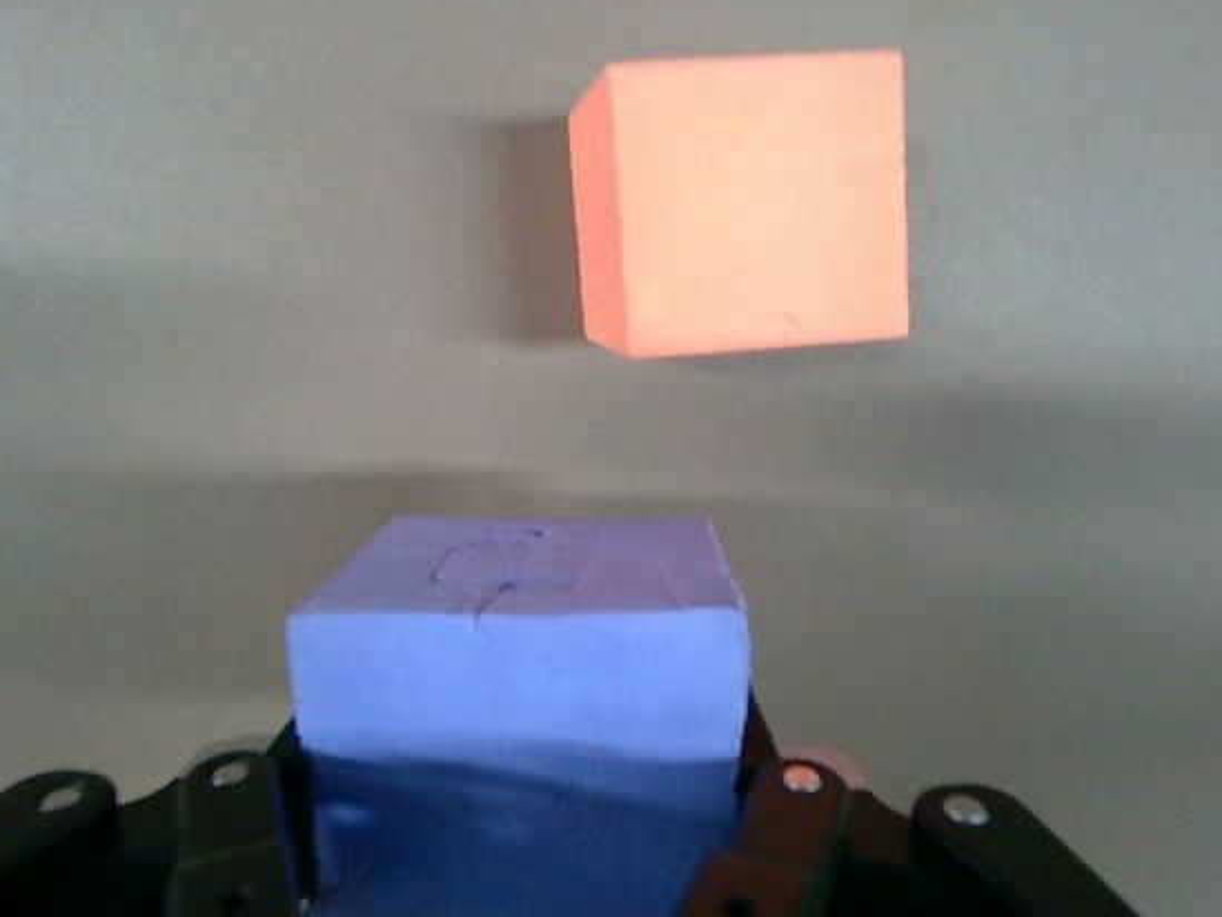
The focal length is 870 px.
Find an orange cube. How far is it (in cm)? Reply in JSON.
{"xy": [737, 181], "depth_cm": 17.3}
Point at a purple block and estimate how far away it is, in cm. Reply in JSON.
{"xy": [521, 688], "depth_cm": 11.3}
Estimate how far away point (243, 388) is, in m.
0.221
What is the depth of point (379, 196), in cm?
22.0
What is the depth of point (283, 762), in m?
0.119
